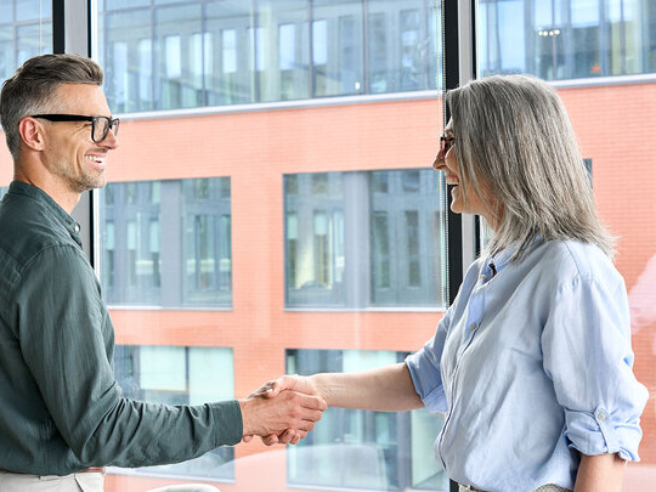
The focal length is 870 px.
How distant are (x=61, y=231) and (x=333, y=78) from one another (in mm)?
1509

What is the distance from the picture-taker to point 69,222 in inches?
79.7

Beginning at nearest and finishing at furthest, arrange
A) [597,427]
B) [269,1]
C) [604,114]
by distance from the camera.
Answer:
[597,427] < [604,114] < [269,1]

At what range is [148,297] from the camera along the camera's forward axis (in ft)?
11.6

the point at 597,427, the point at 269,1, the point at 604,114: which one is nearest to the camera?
the point at 597,427

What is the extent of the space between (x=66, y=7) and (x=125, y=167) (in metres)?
0.70

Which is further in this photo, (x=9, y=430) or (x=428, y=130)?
(x=428, y=130)

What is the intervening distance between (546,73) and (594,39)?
0.18 metres

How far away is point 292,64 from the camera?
3247 mm

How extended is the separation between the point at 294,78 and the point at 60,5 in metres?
1.08

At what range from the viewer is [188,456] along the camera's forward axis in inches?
75.6

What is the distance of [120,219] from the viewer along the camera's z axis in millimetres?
3592

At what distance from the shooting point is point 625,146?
2.75 meters

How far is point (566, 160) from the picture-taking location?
1.74m

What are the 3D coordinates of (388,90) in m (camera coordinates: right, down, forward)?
(0.21, -0.55, 3.08)

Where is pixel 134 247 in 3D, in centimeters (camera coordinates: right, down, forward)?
(-81, 1, 357)

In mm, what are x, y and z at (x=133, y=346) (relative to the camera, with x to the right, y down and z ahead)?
(-816, 422, 3588)

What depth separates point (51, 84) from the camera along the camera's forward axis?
2.07 m

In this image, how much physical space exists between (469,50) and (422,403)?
1193mm

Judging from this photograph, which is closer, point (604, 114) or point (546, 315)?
point (546, 315)

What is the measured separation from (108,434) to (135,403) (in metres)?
0.11

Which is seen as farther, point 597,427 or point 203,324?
point 203,324

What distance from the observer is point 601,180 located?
2.77 m
